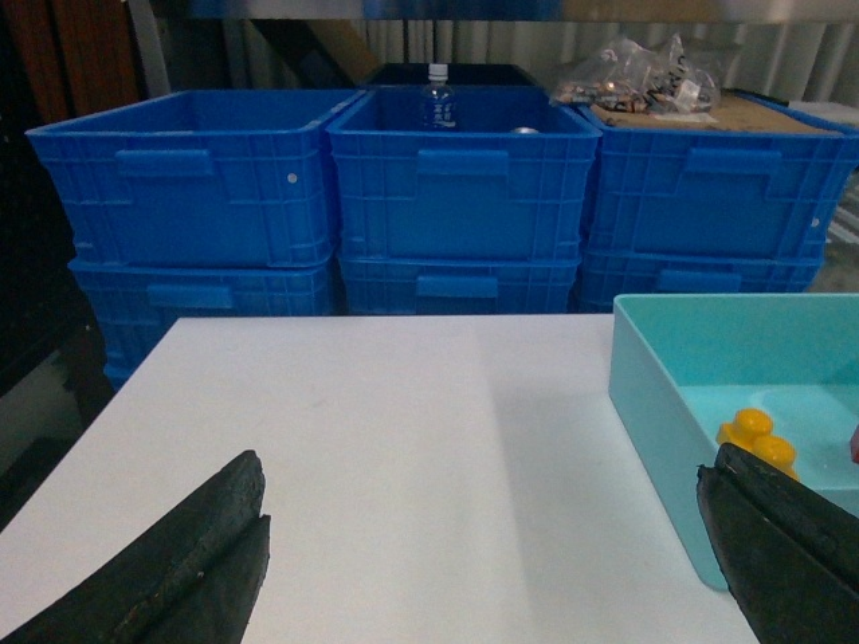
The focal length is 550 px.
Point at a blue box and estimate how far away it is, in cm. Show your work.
Position in the image: (219, 177)
Endpoints: (53, 178), (334, 178)
Apparent size = 334 - 53 = 281 px
True size ≈ 30.8 cm
Distance from the camera = focal length · true size / apparent size = 550 · 30.8 / 281 = 60.3 cm
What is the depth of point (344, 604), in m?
0.337
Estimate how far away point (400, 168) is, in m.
0.620
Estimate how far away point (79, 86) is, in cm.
84.0
